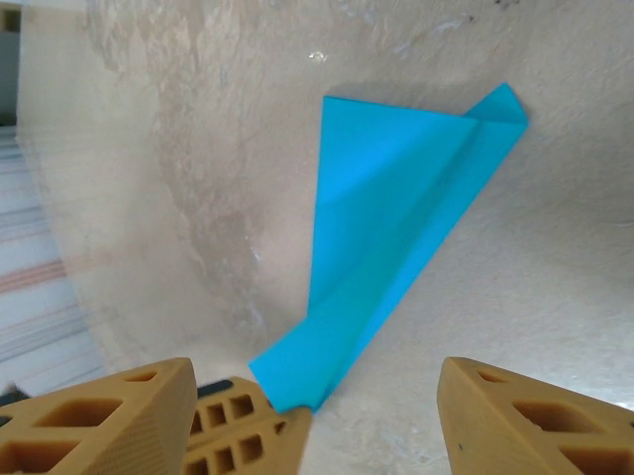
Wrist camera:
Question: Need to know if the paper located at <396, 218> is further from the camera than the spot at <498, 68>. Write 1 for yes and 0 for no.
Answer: 1

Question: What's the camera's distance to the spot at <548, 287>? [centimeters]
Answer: 11.8

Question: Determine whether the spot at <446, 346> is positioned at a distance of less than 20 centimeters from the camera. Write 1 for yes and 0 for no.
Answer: 1

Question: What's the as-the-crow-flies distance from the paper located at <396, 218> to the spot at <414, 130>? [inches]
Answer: 1.3

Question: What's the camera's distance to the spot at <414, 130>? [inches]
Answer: 5.3

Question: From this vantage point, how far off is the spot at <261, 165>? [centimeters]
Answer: 20.2

